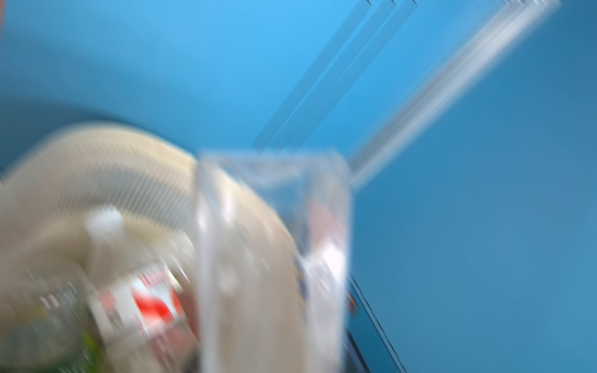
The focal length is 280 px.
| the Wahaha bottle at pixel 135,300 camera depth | 0.235 metres |
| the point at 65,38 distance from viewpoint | 0.237 metres |
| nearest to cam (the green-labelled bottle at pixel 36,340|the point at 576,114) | The green-labelled bottle at pixel 36,340 |
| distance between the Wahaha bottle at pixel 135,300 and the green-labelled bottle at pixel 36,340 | 0.077 metres |
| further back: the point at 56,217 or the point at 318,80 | The point at 318,80 |
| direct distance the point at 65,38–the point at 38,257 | 0.200 metres |
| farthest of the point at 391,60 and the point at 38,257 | The point at 391,60 |
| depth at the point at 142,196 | 0.306 metres |
